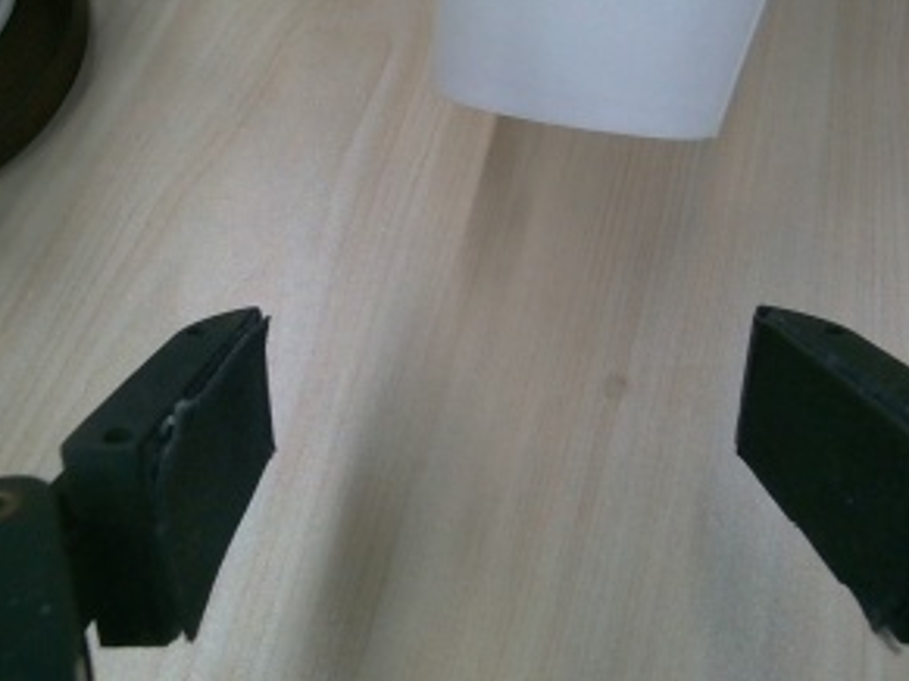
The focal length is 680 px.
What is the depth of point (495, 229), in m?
0.171
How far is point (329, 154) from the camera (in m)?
0.175
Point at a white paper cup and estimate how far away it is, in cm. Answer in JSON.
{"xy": [598, 20], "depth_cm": 9.7}
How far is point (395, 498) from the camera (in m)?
0.147
